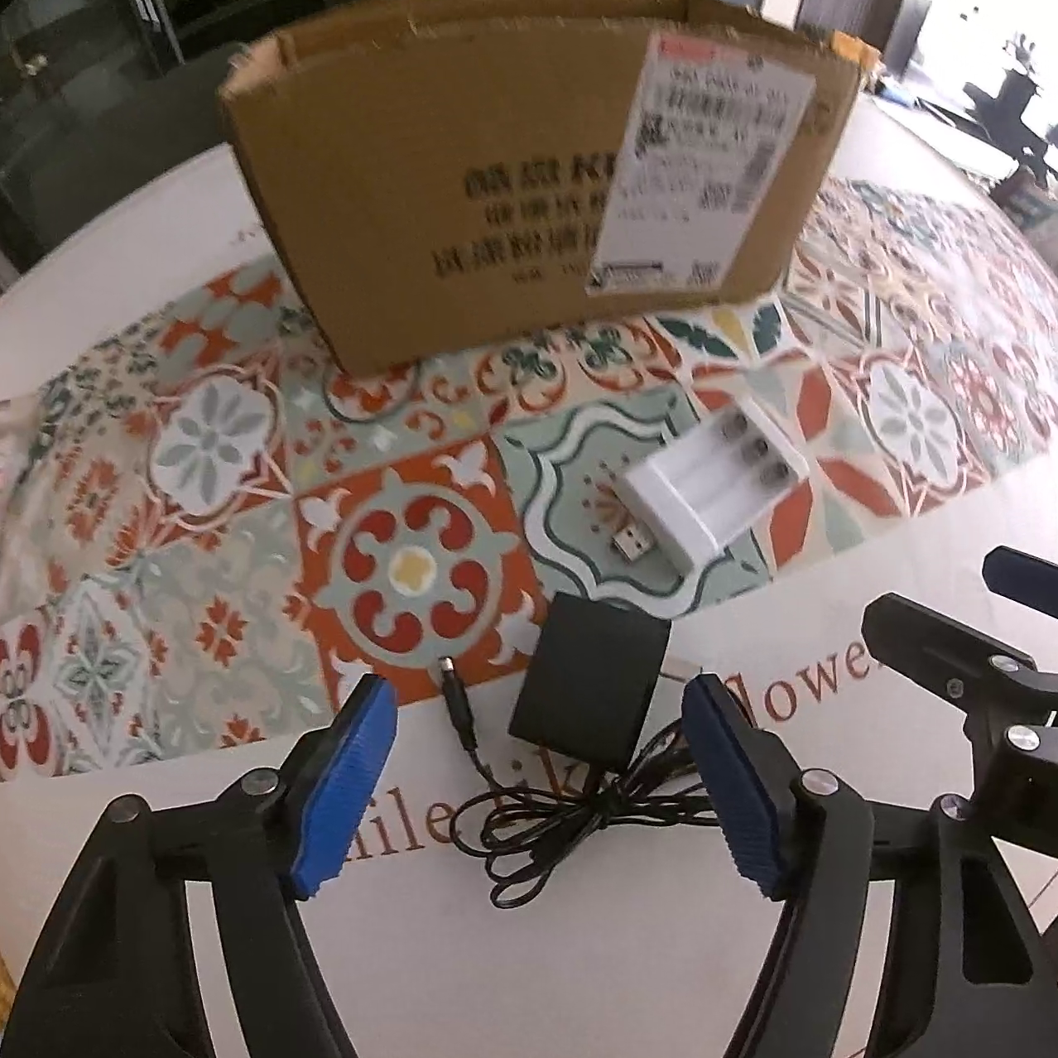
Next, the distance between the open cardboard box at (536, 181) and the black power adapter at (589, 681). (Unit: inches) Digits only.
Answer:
6.9
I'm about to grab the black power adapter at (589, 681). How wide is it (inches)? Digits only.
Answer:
1.6
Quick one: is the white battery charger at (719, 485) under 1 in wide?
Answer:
No.
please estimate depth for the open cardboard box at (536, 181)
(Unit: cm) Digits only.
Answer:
14.6
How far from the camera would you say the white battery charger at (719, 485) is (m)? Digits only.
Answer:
0.199
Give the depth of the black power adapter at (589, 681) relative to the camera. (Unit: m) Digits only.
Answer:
0.158
